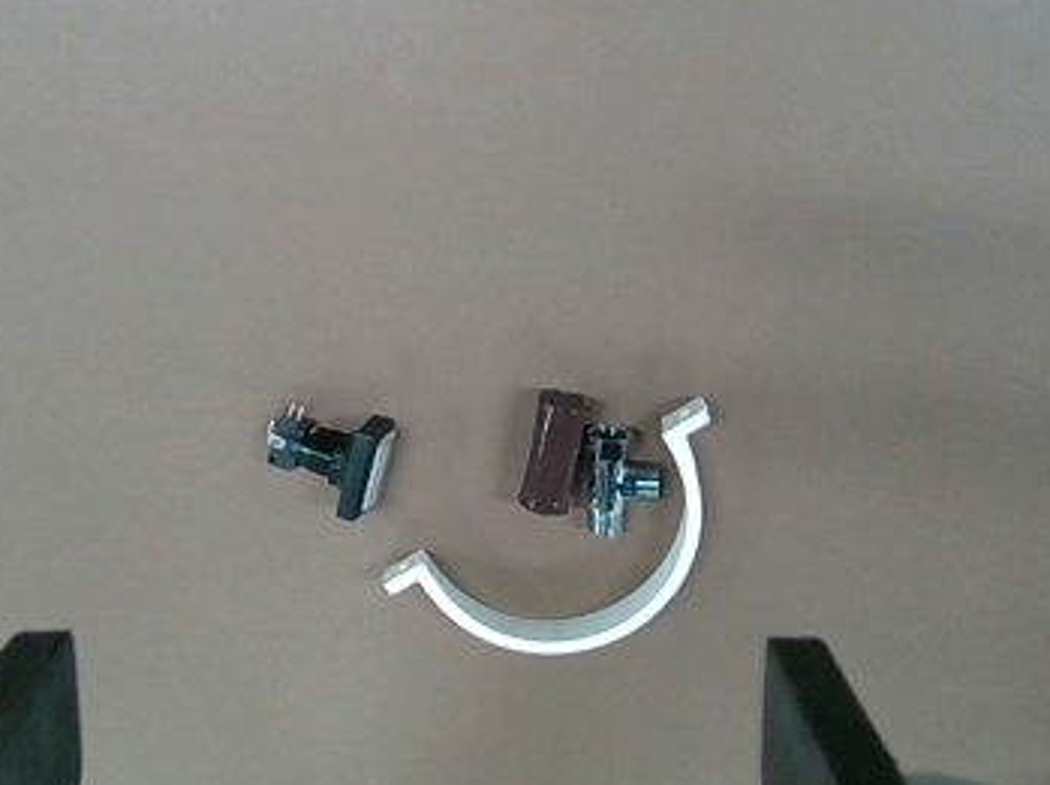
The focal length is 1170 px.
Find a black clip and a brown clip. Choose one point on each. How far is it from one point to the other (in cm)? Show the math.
Black clip: at (341, 455), depth ≈ 61.8 cm
Brown clip: at (555, 449), depth ≈ 60.9 cm
Offset across the image ≈ 11.3 cm
Depth offset = 61.8 - 60.9 = 0.9 cm
Total distance = √(offset across the image² + depth offset²) = √(11.3² + 0.9²) = 11.3 cm
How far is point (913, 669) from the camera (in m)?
0.649
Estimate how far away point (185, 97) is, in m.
0.607
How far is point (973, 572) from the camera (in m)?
0.637
